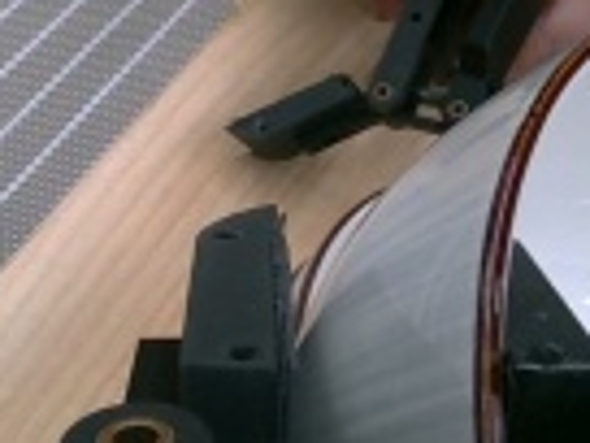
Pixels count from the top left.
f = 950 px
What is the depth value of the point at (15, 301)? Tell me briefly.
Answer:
Roughly 25 cm.
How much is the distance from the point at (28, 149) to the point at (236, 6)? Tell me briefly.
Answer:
Looks like 9 cm.
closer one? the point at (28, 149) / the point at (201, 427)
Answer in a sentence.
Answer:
That would be the point at (201, 427).
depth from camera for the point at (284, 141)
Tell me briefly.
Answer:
Somewhere near 27 cm.
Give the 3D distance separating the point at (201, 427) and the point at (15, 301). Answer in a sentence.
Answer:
It's about 18 cm.
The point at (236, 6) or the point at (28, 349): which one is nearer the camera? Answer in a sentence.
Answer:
It looks like the point at (28, 349) is nearer.
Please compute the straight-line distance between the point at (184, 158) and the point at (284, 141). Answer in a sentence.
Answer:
That's roughly 3 cm.
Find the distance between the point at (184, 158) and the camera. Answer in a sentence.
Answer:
It's 28 cm away.
